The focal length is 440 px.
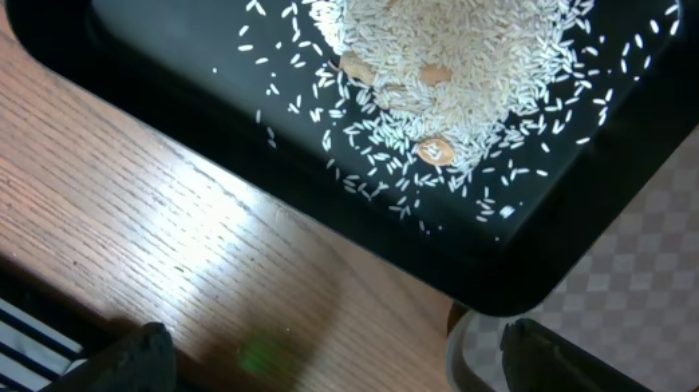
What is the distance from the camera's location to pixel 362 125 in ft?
0.737

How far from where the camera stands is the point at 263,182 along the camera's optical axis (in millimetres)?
200

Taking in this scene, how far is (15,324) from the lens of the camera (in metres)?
0.235

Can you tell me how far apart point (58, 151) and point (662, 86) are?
12.25 inches

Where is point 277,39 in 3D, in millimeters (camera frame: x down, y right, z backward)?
(-76, -35, -209)

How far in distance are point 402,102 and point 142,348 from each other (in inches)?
6.76

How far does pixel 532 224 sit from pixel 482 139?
57 millimetres

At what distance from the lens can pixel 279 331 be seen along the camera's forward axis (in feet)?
0.877

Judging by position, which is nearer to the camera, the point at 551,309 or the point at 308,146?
the point at 308,146

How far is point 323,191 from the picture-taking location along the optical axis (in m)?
0.229

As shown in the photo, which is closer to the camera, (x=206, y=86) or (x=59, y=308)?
(x=206, y=86)

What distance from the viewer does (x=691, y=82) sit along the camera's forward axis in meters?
0.205

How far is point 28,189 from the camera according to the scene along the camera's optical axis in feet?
0.757

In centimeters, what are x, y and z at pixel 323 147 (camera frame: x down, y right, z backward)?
(-2.5, -1.4, -22.8)

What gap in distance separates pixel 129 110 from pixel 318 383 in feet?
0.658

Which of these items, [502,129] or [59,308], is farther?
[59,308]

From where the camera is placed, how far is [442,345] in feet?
0.904

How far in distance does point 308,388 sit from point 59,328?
152mm

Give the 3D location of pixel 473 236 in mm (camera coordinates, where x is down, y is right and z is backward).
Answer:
(23, 70, -248)

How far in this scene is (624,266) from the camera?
25.8cm

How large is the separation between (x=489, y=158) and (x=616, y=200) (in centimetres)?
6.2
